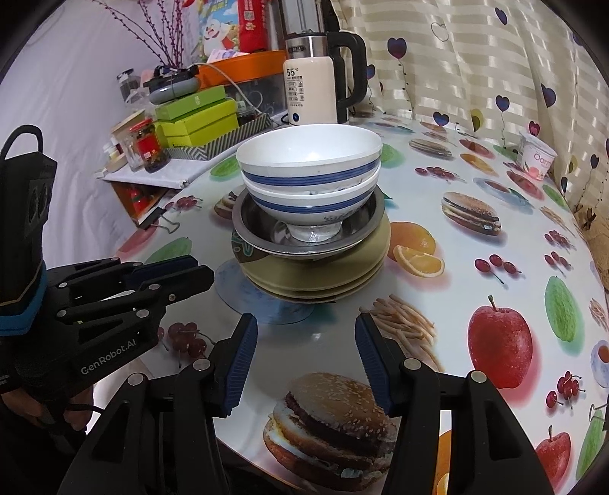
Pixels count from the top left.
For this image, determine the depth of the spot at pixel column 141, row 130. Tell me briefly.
The distance from the camera to the spot at pixel column 141, row 130 is 39.0 cm.
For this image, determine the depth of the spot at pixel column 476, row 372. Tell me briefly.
The distance from the camera to the spot at pixel column 476, row 372 is 6.4 cm.
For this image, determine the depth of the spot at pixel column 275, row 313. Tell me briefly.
The distance from the camera to the spot at pixel column 275, row 313 is 19.6 cm.
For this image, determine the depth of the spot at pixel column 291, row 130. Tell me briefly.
The distance from the camera to the spot at pixel column 291, row 130 is 19.8 cm.
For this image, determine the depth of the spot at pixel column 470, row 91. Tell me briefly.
The distance from the camera to the spot at pixel column 470, row 91 is 37.3 cm.
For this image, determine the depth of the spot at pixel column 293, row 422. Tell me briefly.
The distance from the camera to the spot at pixel column 293, row 422 is 13.4 cm.
